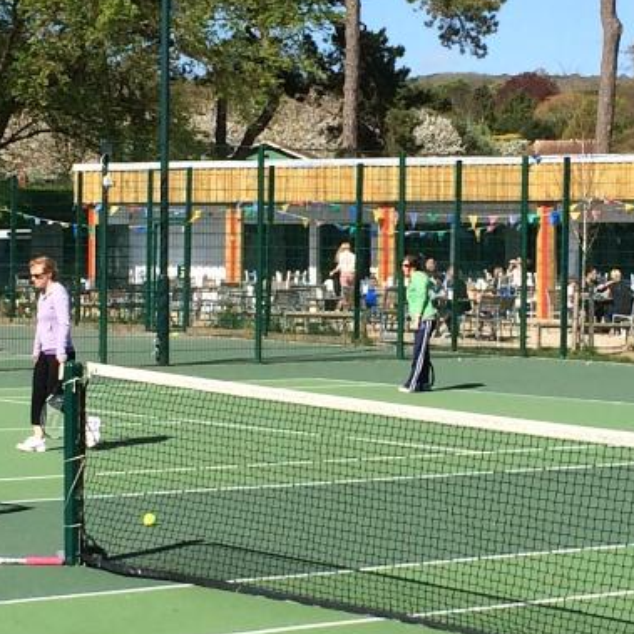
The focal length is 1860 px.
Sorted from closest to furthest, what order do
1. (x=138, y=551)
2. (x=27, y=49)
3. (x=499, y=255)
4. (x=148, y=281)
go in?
(x=138, y=551), (x=148, y=281), (x=499, y=255), (x=27, y=49)

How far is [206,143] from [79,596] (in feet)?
142

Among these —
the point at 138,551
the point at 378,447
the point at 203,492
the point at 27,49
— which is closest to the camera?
the point at 138,551

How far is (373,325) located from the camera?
91.9 feet

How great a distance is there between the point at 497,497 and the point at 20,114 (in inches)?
1483

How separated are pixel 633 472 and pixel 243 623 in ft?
20.0

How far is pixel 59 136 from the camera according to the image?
156 ft

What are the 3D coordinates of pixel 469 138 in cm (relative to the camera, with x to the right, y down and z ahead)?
(608, -715, 7425)

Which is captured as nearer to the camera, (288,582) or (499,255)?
(288,582)

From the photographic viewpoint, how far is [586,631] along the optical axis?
8.10 metres

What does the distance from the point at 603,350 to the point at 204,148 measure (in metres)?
23.8

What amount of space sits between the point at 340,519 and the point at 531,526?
1154 mm

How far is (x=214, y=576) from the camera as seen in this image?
924 centimetres

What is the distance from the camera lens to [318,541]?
412 inches

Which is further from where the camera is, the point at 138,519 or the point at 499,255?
the point at 499,255

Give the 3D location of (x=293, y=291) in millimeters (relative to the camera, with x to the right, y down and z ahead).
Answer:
(-355, -381, 28184)

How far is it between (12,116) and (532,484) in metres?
37.2

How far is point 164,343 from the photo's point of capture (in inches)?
911

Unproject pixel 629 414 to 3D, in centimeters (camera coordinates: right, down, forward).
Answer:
(319, 99, 1898)

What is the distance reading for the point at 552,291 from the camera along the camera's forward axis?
97.6ft

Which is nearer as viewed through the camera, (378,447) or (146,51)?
(378,447)

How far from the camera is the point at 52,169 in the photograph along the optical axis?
185ft

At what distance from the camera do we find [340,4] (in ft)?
169
